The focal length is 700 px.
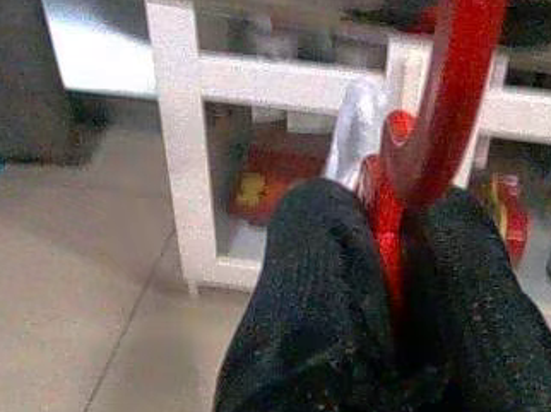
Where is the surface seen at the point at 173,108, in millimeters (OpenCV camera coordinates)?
(-128, -123, 880)

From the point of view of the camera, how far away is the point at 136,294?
3.753ft

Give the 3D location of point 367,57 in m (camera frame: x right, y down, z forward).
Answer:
(0.108, -0.176, 0.803)

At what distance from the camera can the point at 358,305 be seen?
66 millimetres

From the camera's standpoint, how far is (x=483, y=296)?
0.224ft

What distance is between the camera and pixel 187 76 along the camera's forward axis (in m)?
0.837

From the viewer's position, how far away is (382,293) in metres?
0.070

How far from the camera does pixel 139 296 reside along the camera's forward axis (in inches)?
44.90

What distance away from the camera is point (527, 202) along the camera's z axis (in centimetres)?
94.7

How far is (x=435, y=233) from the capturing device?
76mm

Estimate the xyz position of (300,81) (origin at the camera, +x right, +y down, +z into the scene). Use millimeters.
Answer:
(29, -148, 811)

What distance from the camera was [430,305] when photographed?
0.223ft

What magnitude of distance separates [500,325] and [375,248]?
0.052ft
